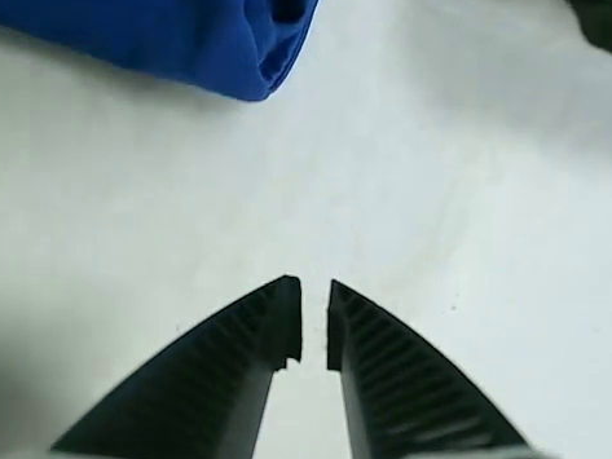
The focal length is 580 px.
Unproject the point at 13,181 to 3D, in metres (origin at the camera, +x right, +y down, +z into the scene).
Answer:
(-0.089, -0.015, 0.182)

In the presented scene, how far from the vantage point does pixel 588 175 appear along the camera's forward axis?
0.205 metres

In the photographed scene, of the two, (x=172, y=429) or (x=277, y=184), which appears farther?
(x=277, y=184)

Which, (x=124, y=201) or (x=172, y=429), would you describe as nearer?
(x=172, y=429)

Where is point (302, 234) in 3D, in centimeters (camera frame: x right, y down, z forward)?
(-0.1, 0.2, 19.6)

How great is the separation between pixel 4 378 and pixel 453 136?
165 millimetres

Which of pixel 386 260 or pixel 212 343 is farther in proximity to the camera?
pixel 386 260

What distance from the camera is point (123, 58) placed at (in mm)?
173

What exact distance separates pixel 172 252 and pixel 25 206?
46 mm

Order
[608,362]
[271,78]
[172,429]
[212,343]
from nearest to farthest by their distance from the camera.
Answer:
[172,429] → [212,343] → [271,78] → [608,362]

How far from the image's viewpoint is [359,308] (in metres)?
0.121

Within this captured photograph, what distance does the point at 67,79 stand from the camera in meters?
0.180

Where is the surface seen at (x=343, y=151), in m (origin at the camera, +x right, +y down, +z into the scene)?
(0.013, -0.026, 0.193)

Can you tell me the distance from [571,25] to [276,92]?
0.344 ft

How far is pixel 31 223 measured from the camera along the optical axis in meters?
0.184

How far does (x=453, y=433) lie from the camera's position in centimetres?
8.5

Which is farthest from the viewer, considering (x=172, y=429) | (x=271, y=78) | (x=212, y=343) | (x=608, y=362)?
(x=608, y=362)

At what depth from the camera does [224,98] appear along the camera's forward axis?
0.186 meters

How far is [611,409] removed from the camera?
220 mm

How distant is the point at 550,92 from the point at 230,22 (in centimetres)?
11.3

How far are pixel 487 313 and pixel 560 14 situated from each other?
107mm

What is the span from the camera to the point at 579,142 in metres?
0.203

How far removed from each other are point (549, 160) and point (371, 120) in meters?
0.066
